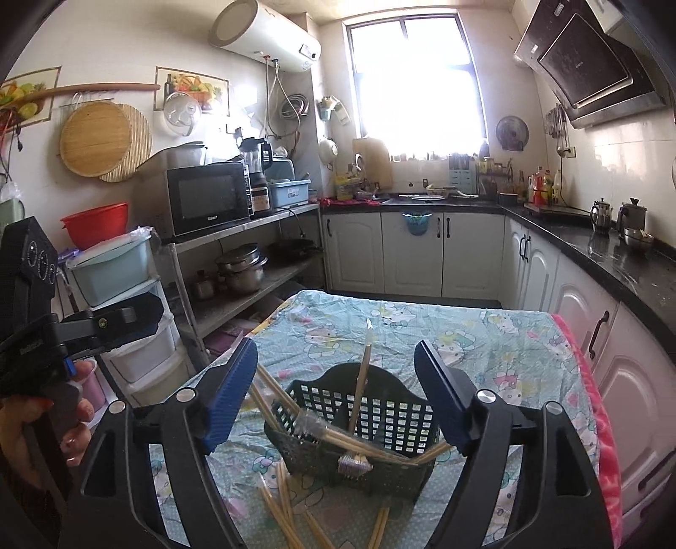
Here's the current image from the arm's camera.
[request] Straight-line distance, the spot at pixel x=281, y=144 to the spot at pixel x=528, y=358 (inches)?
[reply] 80.8 inches
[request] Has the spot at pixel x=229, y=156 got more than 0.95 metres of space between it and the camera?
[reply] Yes
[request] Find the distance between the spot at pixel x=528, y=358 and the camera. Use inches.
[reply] 15.2 inches
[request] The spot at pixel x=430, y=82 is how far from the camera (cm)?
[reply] 166.1 centimetres
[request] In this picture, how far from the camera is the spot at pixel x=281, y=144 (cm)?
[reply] 183.3 centimetres
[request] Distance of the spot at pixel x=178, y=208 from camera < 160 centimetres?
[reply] Yes
